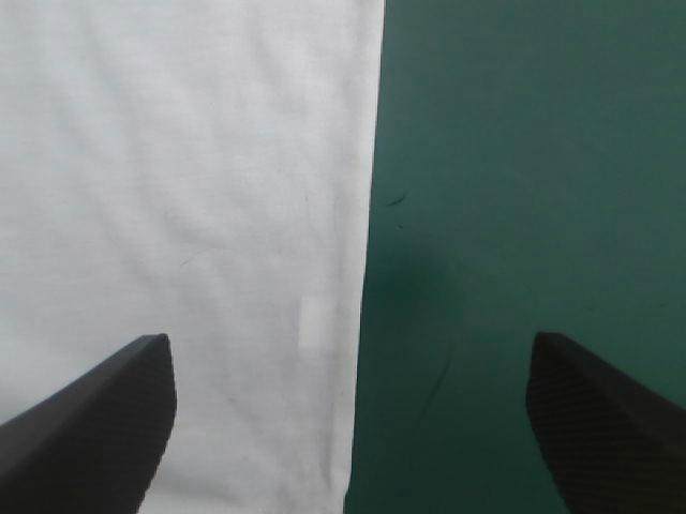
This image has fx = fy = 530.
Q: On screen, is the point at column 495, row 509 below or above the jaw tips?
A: Below
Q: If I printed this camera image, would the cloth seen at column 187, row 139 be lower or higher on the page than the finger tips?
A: Higher
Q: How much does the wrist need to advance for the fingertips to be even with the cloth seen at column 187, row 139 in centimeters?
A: 9.6cm
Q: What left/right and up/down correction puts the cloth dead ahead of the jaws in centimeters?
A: Left: 6.0cm / up: 3.5cm
